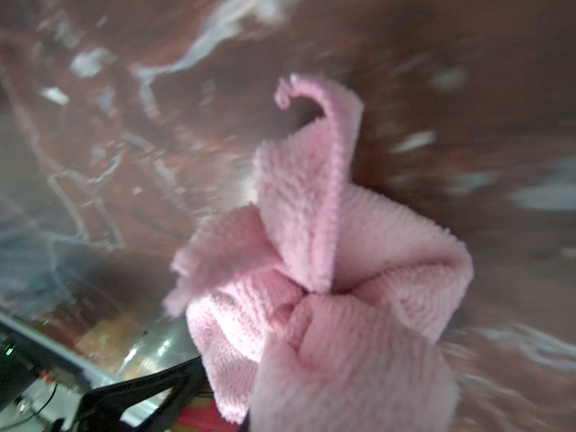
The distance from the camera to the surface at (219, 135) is 86 millimetres.
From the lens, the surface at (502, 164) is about 59 millimetres away.
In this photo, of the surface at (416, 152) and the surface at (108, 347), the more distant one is the surface at (108, 347).
